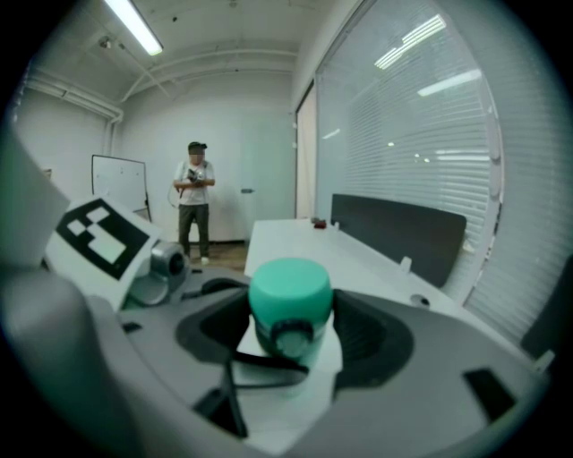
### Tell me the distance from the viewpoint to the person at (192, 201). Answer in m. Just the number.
1.52

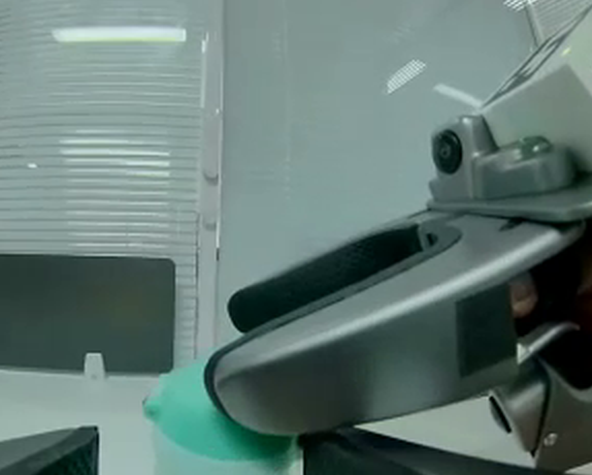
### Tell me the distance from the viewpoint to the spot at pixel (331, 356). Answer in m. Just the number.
0.07

